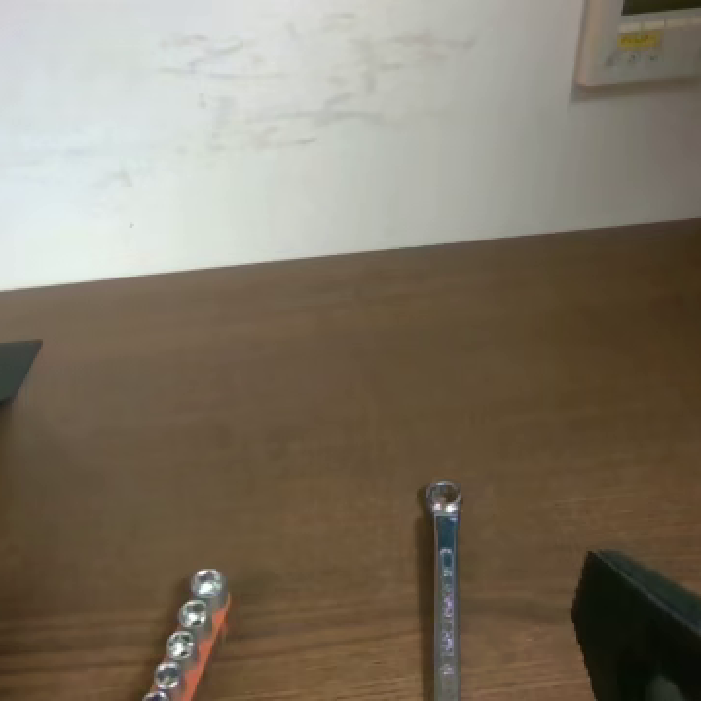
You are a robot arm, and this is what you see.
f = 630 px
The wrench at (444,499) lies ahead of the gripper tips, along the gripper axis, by 20.3 centimetres.
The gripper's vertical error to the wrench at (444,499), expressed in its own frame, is 14.3 centimetres down.
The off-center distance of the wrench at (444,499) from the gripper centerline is 9.3 centimetres to the right.
